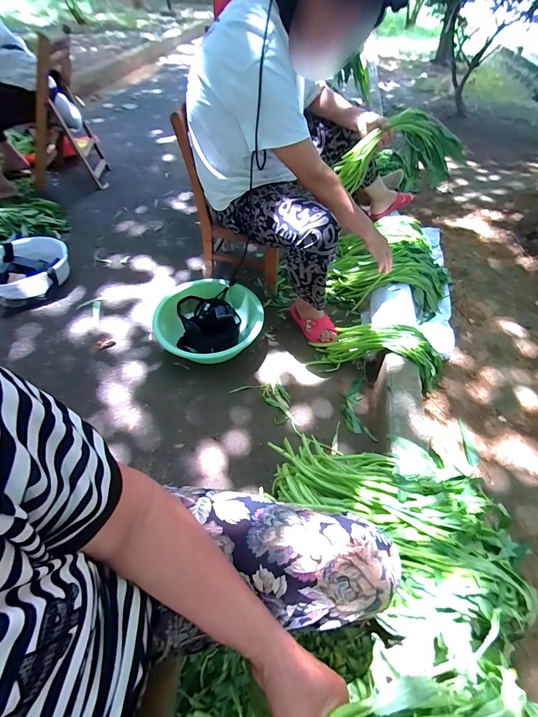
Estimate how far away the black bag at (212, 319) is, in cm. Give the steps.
Opposite edges: (180, 319), (241, 319)
True size: about 20.9 cm
Size in the image = 241 - 180 = 61 px
Focal length: about 310 px
Depth = focal length * true size / size in the image = 310 * 20.9 / 61 = 106.2 cm
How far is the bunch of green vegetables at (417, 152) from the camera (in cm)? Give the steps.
Opposite edges: (350, 194), (444, 125)
True size: about 37.5 cm
Size in the image = sqrt((444 - 350)^2 + (194 - 125)^2) = 117 px
Depth = focal length * true size / size in the image = 310 * 37.5 / 117 = 99.4 cm
